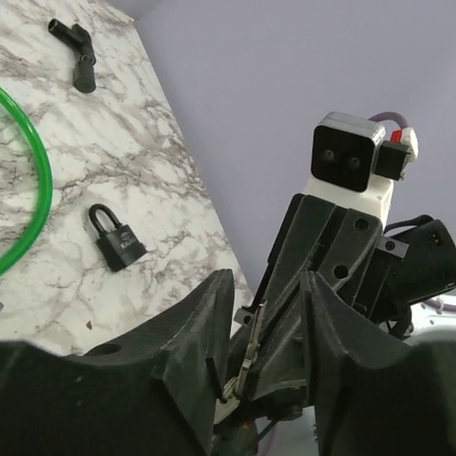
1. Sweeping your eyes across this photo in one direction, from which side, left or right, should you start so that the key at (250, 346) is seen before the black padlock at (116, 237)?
Right.
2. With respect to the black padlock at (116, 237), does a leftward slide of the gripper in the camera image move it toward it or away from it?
Toward it.
